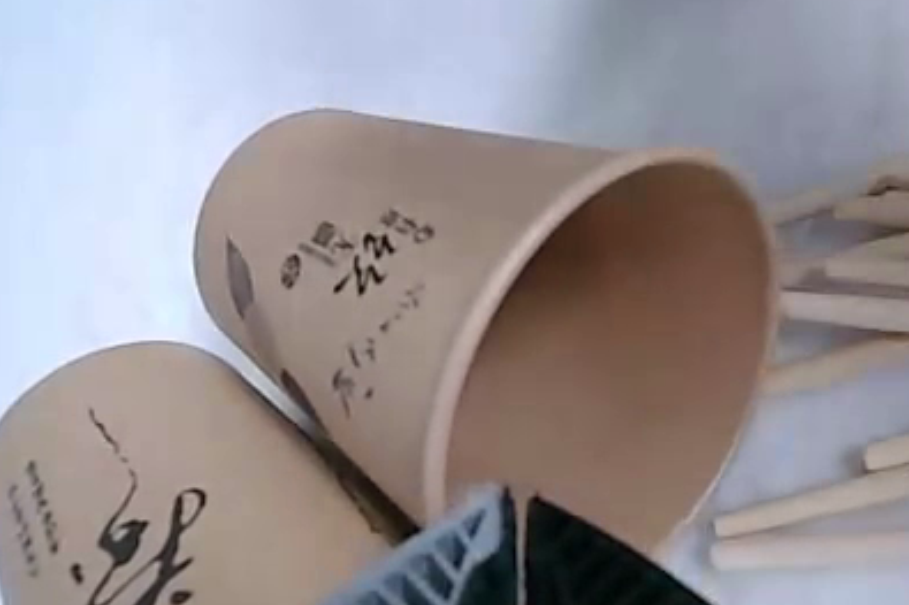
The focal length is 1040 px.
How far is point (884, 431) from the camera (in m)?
0.19
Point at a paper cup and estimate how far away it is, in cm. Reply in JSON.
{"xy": [530, 314], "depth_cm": 20.5}
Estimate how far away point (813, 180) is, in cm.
21.0
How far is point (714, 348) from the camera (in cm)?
18.2
